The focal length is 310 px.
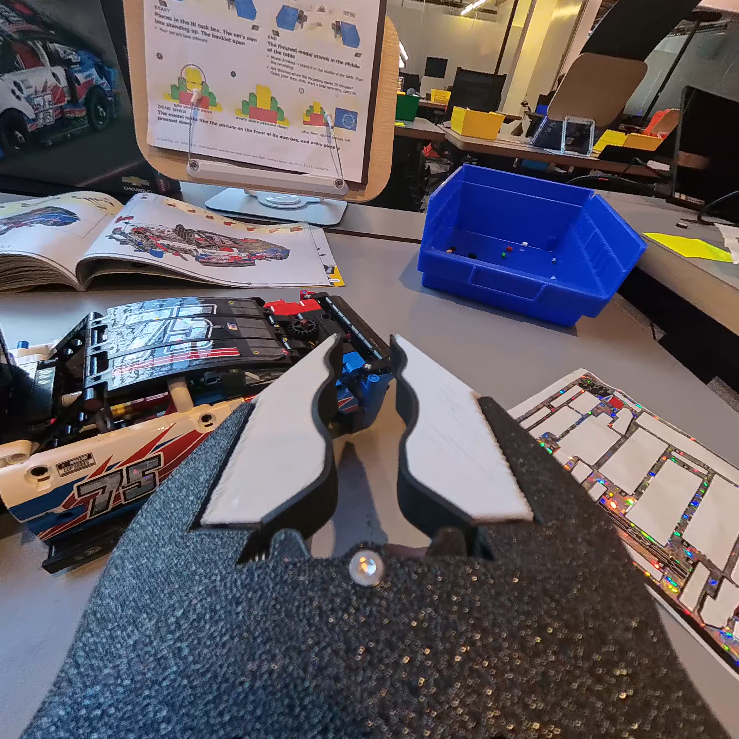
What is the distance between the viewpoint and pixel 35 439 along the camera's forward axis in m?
0.141

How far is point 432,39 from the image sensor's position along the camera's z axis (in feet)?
15.689

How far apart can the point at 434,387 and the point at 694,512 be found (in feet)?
0.763

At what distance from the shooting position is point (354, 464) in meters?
0.203

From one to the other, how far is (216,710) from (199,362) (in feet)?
0.467

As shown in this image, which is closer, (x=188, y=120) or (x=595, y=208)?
(x=188, y=120)

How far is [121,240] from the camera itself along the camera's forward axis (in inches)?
12.31

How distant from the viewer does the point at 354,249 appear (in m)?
0.459

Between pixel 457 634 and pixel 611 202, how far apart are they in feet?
2.388

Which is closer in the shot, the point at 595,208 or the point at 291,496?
the point at 291,496

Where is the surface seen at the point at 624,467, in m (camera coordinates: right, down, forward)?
(0.183, 0.070, 0.223)

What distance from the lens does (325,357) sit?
0.116 metres

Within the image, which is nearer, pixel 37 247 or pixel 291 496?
pixel 291 496

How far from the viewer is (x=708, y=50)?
4380 millimetres

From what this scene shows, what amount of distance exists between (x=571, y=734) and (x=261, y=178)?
0.517 metres

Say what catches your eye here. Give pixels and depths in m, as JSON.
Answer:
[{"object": "open instruction booklet", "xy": [168, 244], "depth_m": 0.339}, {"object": "grey table", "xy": [460, 360], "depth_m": 0.297}, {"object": "half-built race car model", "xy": [160, 383], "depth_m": 0.153}]

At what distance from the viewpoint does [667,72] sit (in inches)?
171.54

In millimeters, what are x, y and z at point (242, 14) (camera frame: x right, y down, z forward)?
(-160, -447, 390)
